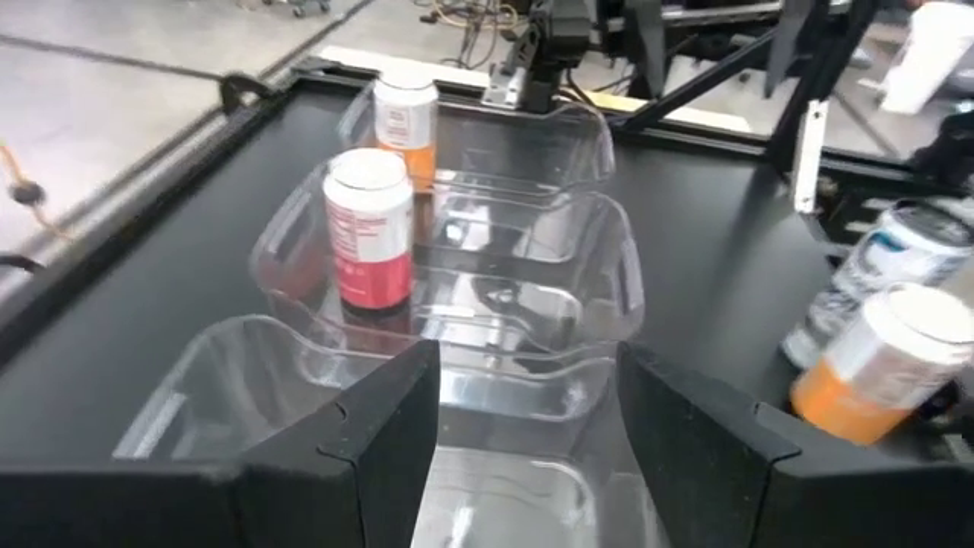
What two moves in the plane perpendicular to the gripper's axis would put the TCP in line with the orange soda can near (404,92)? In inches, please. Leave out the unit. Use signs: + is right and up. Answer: (-3.8, 2.5)
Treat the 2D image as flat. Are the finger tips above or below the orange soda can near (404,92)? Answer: below
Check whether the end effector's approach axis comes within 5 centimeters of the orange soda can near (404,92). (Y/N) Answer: N
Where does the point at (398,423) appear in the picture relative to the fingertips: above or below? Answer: below
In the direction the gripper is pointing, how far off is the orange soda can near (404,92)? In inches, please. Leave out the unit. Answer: 16.5
